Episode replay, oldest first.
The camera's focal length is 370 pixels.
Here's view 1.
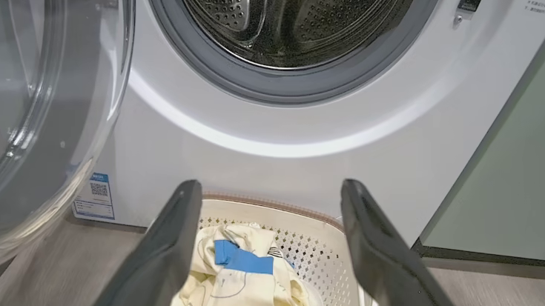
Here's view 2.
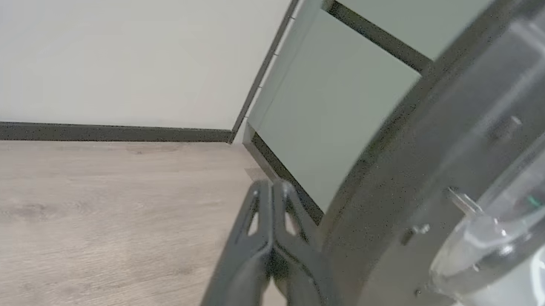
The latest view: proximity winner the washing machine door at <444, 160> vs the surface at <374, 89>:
the washing machine door at <444, 160>
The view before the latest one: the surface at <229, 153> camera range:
51.8 cm
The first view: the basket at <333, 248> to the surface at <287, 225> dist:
7.8 cm
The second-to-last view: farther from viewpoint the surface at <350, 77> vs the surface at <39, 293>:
the surface at <39, 293>
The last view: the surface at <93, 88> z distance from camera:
80.8 cm
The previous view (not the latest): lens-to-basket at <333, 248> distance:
56.0 cm
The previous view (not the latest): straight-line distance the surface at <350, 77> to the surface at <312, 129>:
9.2 cm
